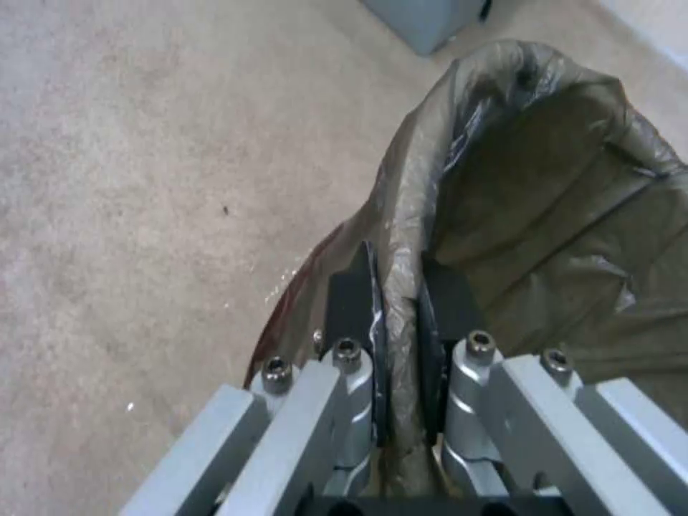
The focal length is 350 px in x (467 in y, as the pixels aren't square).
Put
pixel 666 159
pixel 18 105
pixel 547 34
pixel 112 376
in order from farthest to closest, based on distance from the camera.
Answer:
pixel 547 34
pixel 18 105
pixel 112 376
pixel 666 159

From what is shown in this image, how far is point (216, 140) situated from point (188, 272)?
164 millimetres

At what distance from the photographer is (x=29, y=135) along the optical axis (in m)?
0.427

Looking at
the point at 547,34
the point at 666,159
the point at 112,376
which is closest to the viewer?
the point at 666,159

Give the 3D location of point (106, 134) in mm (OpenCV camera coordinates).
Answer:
(-311, -129, 456)

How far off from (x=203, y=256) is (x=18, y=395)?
19.1 cm

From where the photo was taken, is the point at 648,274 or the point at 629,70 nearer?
the point at 648,274

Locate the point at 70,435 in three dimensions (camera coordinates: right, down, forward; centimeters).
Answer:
(-24.9, 11.6, 31.8)

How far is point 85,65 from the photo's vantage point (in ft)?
1.614

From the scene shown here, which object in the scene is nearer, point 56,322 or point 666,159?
point 666,159

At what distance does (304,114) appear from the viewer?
565mm

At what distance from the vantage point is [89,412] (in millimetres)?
329

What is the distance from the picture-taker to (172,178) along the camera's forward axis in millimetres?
454

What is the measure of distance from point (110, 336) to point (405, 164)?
0.353 metres

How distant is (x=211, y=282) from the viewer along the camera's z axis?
41.3 centimetres

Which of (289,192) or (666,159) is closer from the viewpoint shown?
(666,159)

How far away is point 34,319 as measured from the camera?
0.348 meters

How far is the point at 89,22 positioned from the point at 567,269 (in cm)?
67.1

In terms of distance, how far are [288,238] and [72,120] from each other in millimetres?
301

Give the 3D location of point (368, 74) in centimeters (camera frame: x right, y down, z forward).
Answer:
(4.5, -26.3, 64.4)

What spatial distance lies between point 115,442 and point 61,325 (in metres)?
0.111

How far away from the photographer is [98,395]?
336 millimetres

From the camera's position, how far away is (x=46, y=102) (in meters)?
0.452
